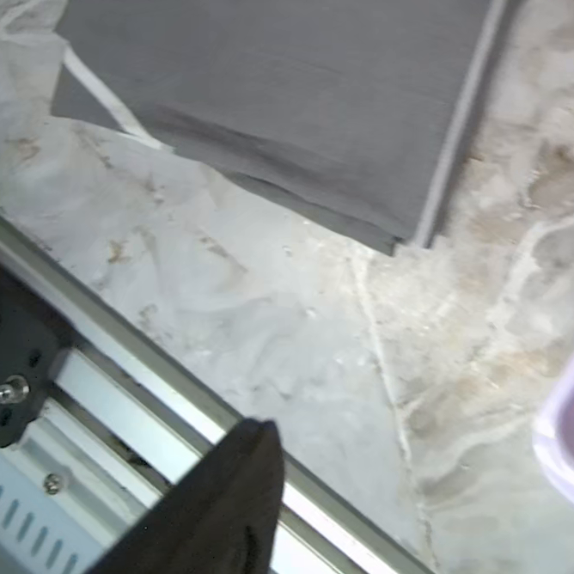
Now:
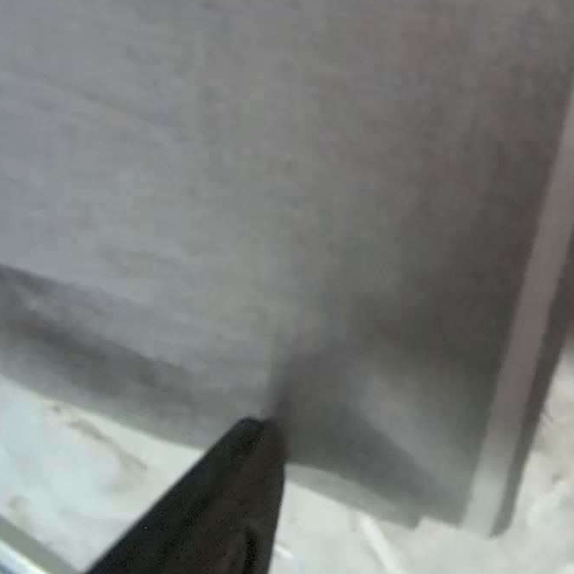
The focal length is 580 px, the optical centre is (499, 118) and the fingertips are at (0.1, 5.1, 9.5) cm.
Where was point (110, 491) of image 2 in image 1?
[215, 292]
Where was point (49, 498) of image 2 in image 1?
[171, 304]
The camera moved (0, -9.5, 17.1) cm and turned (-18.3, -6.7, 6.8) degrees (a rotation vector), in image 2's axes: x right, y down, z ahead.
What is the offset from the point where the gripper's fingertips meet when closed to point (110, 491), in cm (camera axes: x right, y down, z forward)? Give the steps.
Match in image 1: (215, 292)
Lens distortion: small
Corrected for the turn = (215, 292) rotated by (18.3, 6.7, -6.8) degrees = (316, 124)
Parallax in y = 124 - 491 = -367 px
Pixels from centre = 124 - 118 = 6 px
Depth = (focal length · move down - pixels from centre · move ahead) / parallax = (580 · (-9.5) - 6 · 17.1) / (-367) = (-5510 - 102.6) / (-367) = -5612.6 / (-367) = 15.3 cm
Right of the camera ≈ -10.3 cm
Down from the camera ≈ 9.2 cm
From the fingertips = (right, down, depth) - fingertips = (-10.3, 9.2, 15.3) - (0.1, 5.1, 9.5) = (-10.4, 4.1, 5.8) cm
Would closing now pinch that exact spot? no
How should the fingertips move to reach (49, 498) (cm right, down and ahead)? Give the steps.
Match in image 1: (171, 304)
Lens distortion: small
Corrected for the turn = (171, 304) rotated by (18.3, 6.7, -6.8) degrees = (281, 138)
Parallax in y = 138 - 498 = -360 px
Pixels from centre = 138 - 118 = 20 px
Depth = (focal length · move down - pixels from centre · move ahead) / parallax = (580 · (-9.5) - 20 · 17.1) / (-360) = (-5510 - 342) / (-360) = -5852 / (-360) = 16.3 cm
Right of the camera ≈ -12.7 cm
Down from the camera ≈ 10.1 cm
From the fingertips = (right, down, depth) - fingertips = (-12.7, 10.1, 16.3) - (0.1, 5.1, 9.5) = (-12.8, 5.0, 6.8) cm
Would closing now pinch that exact spot? no
